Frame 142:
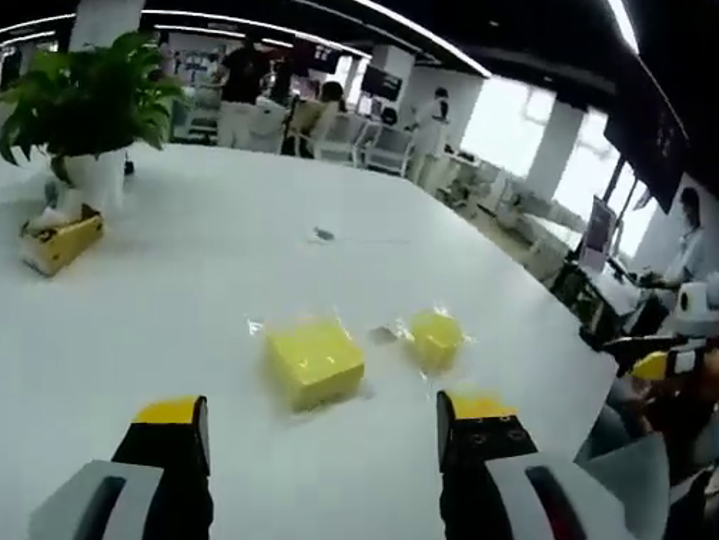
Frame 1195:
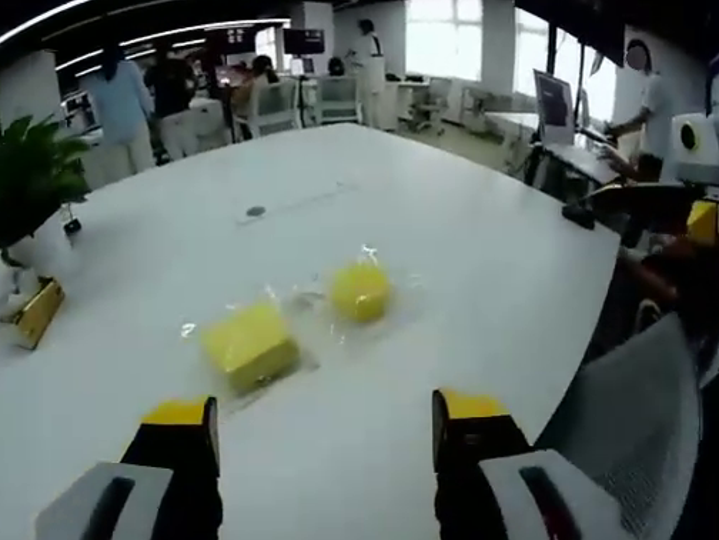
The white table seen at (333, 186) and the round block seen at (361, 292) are 16 inches apart.
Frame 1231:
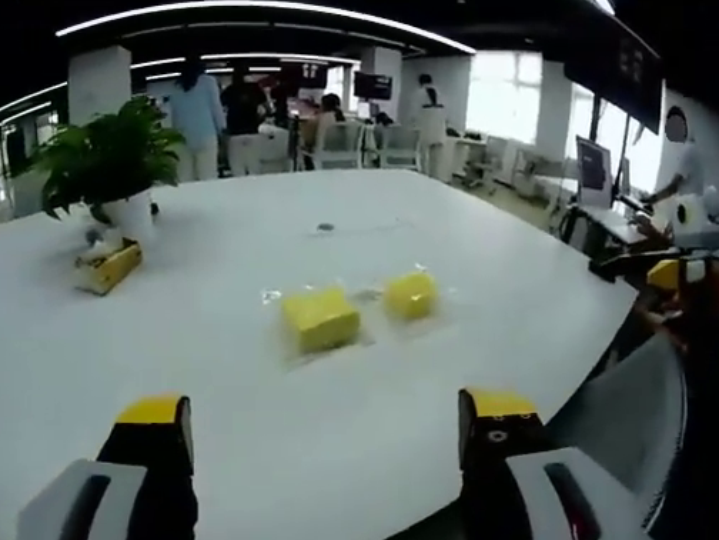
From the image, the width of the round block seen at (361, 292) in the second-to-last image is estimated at 3 inches.
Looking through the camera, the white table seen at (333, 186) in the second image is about 28 inches away.
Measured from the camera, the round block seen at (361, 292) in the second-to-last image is 14 inches away.
